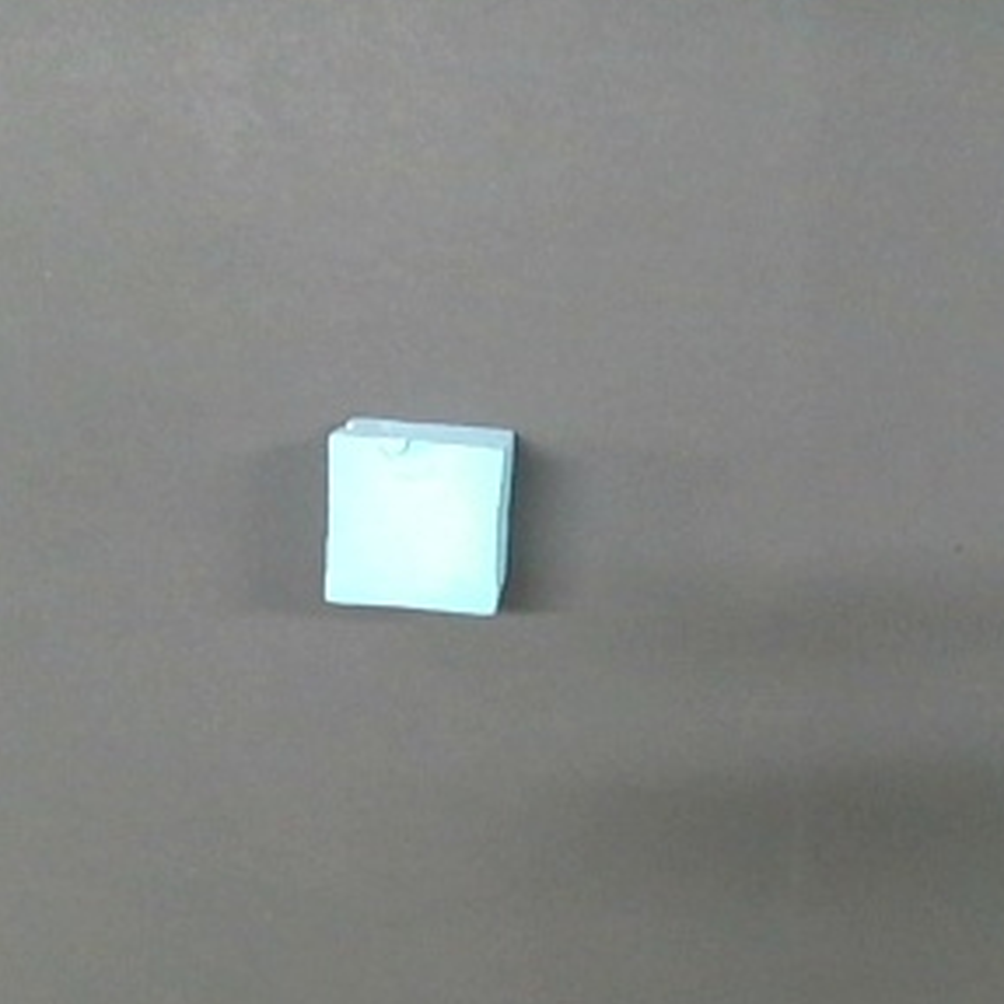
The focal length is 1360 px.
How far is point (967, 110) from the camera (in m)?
0.488
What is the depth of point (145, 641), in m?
0.543
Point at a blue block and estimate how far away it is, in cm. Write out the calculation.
Position in the image: (421, 495)
Opposite edges: (411, 606), (423, 425)
Apparent size = sqrt((423 - 411)^2 + (606 - 425)^2) = 181 px
Actual size ≈ 6.3 cm
Depth = focal length * actual size / apparent size = 1360 * 6.3 / 181 = 47.3 cm
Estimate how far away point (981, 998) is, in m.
0.579
